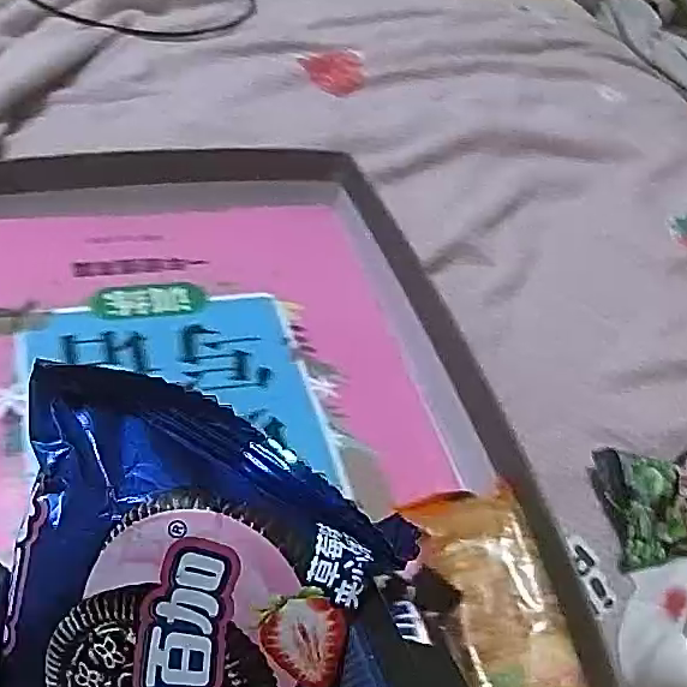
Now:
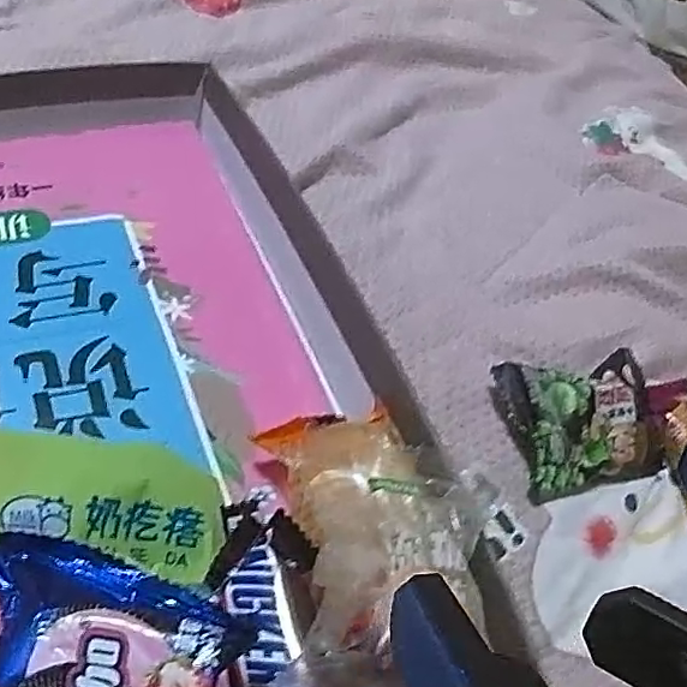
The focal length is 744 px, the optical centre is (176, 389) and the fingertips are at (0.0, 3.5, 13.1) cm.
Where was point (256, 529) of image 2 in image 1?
[400, 586]
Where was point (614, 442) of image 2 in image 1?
out of view
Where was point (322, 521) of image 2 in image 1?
[456, 584]
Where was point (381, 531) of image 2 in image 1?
[505, 595]
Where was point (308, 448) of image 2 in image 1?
[445, 520]
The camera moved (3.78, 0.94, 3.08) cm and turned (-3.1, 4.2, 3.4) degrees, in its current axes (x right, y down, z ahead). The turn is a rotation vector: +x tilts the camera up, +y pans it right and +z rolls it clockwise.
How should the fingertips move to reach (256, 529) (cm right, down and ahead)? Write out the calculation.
In image 1: (400, 586)
Lens distortion: too large to triangulate
Depth ≈ 20.4 cm
Right of the camera = (x − centre x) × depth / focal length = (256 − 176) × 20.4 / 744 = 2.2 cm
Down from the camera = (y − centre y) × depth / focal length = (529 − 389) × 20.4 / 744 = 3.8 cm
From the fingertips = (right, down, depth) − fingertips = (2.2, 3.8, 20.4) − (0.0, 3.5, 13.1) = (2.2, 0.3, 7.3) cm
Between the fingers? no
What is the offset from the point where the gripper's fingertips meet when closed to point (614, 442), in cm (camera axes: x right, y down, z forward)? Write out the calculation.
In image 1: out of view, so can't triangulate
Depth ≈ 24.3 cm
Right of the camera ≈ 16.4 cm
Down from the camera ≈ 2.0 cm
From the fingertips = (right, down, depth) − fingertips = (16.4, 2.0, 24.3) − (0.0, 3.5, 13.1) = (16.4, -1.5, 11.2) cm
Between the fingers? no
